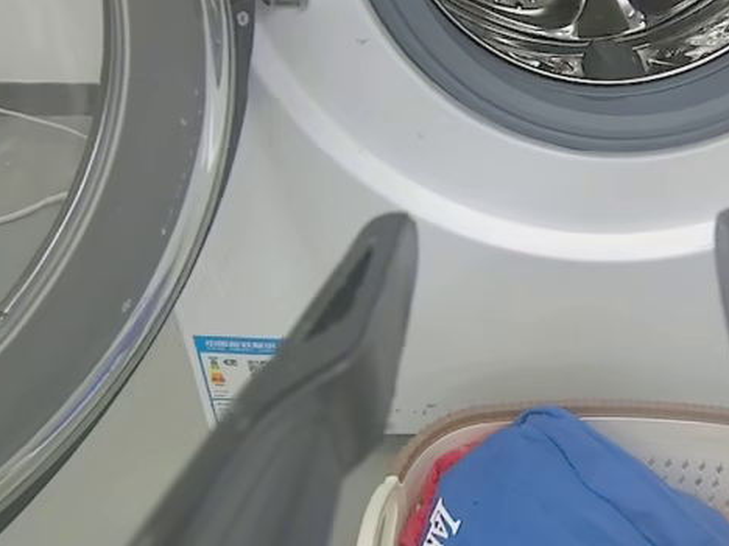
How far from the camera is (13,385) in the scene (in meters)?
0.352

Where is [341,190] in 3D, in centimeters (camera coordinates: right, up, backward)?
(-1.5, 5.5, -52.9)

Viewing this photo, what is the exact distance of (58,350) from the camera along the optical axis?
0.356 meters

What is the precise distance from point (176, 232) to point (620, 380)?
405 mm

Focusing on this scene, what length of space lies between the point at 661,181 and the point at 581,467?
8.00 inches

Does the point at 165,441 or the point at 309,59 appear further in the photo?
the point at 165,441

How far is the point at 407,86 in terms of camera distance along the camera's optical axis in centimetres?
49.2

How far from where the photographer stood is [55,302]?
0.372m

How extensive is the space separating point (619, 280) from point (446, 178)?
0.149 m

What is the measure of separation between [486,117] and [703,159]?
15.3 cm

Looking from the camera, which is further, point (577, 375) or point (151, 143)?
point (577, 375)

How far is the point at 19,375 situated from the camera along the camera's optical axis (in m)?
0.355

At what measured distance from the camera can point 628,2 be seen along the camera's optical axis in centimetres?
81.0

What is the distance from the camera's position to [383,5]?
46.1 cm

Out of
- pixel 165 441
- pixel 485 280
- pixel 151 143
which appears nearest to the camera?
pixel 151 143

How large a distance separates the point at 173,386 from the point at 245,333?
0.207 m

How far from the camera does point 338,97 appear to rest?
0.504 m

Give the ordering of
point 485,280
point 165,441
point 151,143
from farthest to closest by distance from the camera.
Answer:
point 165,441
point 485,280
point 151,143

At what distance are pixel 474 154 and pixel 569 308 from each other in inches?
5.72

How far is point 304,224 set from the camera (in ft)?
1.817

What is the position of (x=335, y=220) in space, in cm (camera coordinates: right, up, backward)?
(-1.9, 3.7, -54.5)

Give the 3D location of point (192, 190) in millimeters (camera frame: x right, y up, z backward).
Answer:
(-69, 35, -342)
